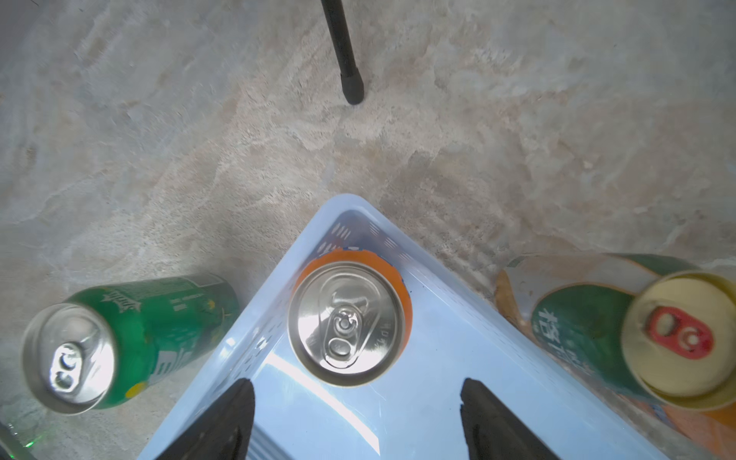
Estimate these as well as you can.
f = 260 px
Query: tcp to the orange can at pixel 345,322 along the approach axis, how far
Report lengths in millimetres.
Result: Close to 32 mm.
